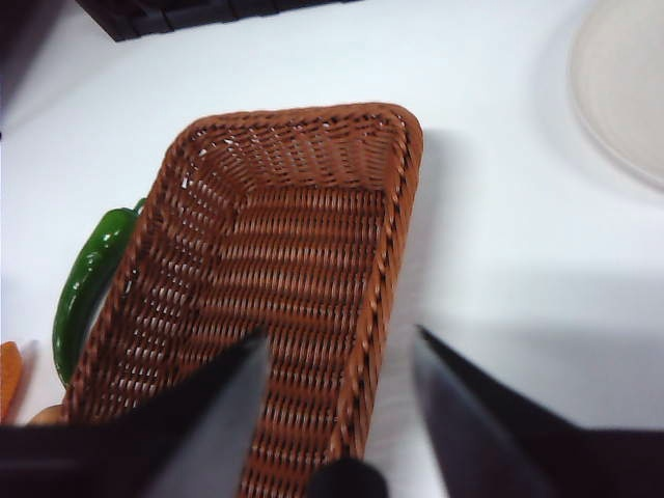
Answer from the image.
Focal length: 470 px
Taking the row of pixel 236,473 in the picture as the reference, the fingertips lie above it.
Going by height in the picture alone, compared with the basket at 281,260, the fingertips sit lower.
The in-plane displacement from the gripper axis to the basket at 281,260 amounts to 1.7 inches to the left and 2.4 inches down.
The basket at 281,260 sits 8.3 inches from the gripper's fingertips.
